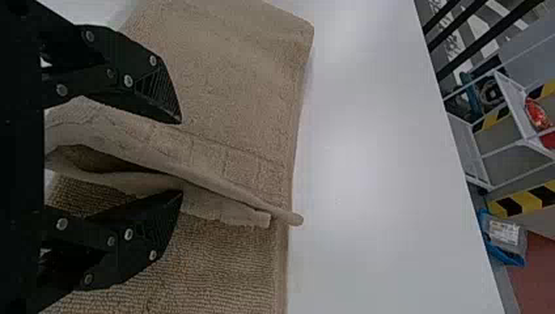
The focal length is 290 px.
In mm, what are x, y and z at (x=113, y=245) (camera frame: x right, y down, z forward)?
(-72, 38, 121)

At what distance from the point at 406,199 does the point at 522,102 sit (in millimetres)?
1912

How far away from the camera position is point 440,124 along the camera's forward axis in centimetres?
43.7

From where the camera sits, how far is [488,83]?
2219 millimetres

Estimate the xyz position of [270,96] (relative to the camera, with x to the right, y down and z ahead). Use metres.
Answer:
(-0.012, -0.061, 0.289)

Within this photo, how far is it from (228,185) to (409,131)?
28.9cm

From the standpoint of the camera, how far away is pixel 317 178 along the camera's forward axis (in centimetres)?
28.0

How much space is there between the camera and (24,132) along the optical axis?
92 millimetres

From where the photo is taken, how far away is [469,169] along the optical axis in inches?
73.00

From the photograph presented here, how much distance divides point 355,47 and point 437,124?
0.174 metres

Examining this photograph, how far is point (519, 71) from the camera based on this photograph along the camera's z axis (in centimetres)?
201.8

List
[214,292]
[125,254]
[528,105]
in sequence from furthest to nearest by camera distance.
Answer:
1. [528,105]
2. [214,292]
3. [125,254]

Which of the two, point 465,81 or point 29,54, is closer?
point 29,54

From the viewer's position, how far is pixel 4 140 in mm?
90

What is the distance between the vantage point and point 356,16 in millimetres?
493

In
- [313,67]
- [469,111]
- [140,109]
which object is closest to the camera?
[140,109]

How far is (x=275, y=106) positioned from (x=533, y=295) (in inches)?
86.40

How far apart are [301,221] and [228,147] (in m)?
0.087

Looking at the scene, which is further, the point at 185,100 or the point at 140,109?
the point at 185,100

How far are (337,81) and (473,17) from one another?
4669mm

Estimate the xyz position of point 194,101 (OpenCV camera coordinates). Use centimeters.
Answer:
(-7.6, -4.7, 24.7)

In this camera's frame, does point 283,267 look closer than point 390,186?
Yes

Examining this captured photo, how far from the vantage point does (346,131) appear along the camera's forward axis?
33.3 cm
